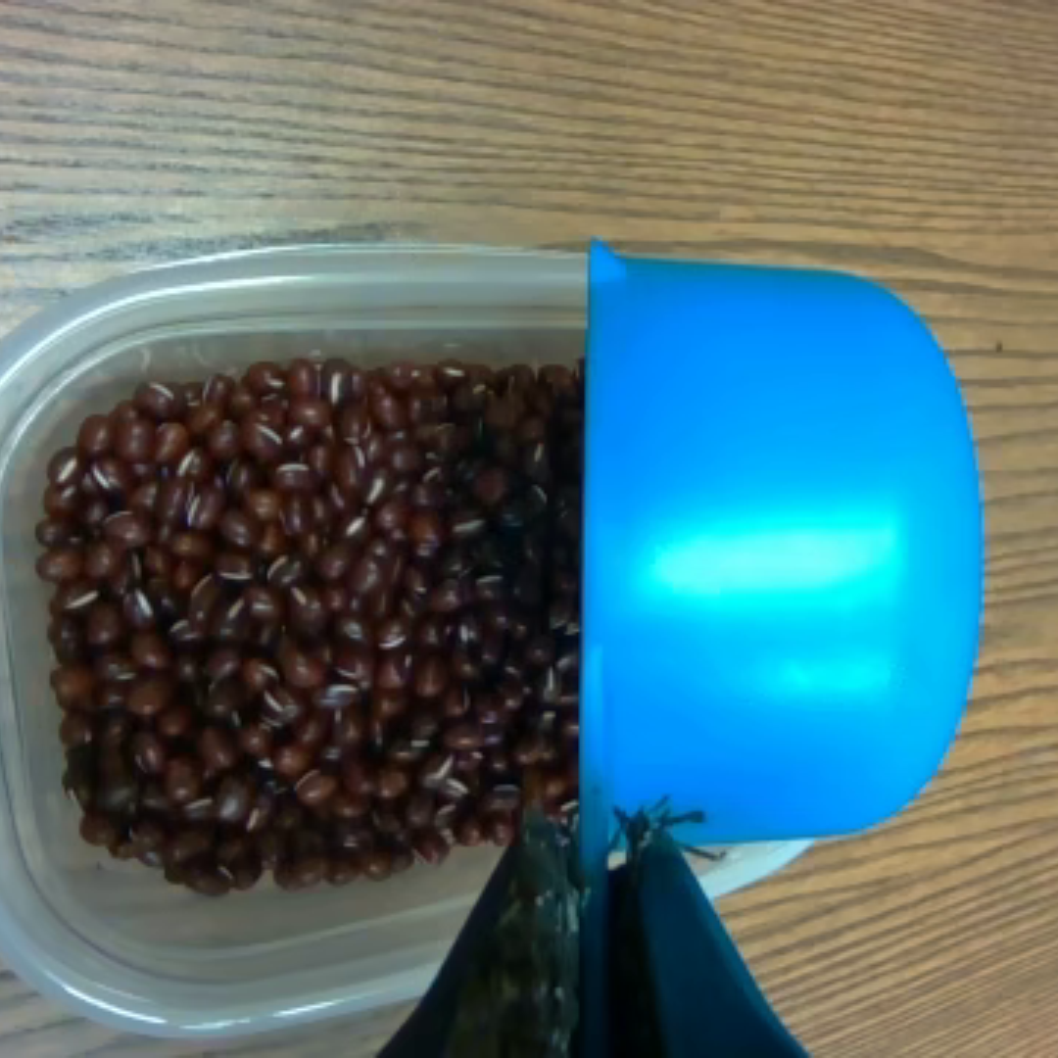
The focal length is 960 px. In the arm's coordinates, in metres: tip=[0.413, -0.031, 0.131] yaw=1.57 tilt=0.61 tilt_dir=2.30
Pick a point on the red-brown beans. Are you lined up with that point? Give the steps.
Red-brown beans: pixel (289, 633)
Where the gripper would land, going straight down: (406, 706)
Gap right in the image ~ -0.019 m
Gap up in the image ~ 0.014 m
Image right, in the arm's axes = (cos(yaw), sin(yaw)) = (cos(1.57), sin(1.57)) = (0.001, 1.000)
Image up, in the arm's axes = (-sin(yaw), cos(yaw)) = (-1.000, 0.001)
Move = gap right * image right + gap up * image up = -0.019 * (0.001, 1.000) + 0.014 * (-1.000, 0.001) = (-0.014, -0.019) m
Goal = tip + move = (0.413, -0.031) + (-0.014, -0.019) = (0.399, -0.050) m
Distance to move = sqrt((-0.014)**2 + (-0.019)**2) = 0.024 m
Lined up (within 0.02 m)? 0.024 >= 0.02, so no
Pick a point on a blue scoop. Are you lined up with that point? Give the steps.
Blue scoop: pixel (777, 545)
Where the gripper would land, going straight down: (406, 706)
Gap right in the image ~ 0.020 m
Gap up in the image ~ 0.033 m
Image right, in the arm's axes = (cos(yaw), sin(yaw)) = (cos(1.57), sin(1.57)) = (0.001, 1.000)
Image up, in the arm's axes = (-sin(yaw), cos(yaw)) = (-1.000, 0.001)
Move = gap right * image right + gap up * image up = 0.020 * (0.001, 1.000) + 0.033 * (-1.000, 0.001) = (-0.033, 0.020) m
Goal = tip + move = (0.413, -0.031) + (-0.033, 0.020) = (0.380, -0.011) m
Distance to move = sqrt((-0.033)**2 + 0.020**2) = 0.039 m
Lined up (within 0.02 m)? 0.039 >= 0.02, so no
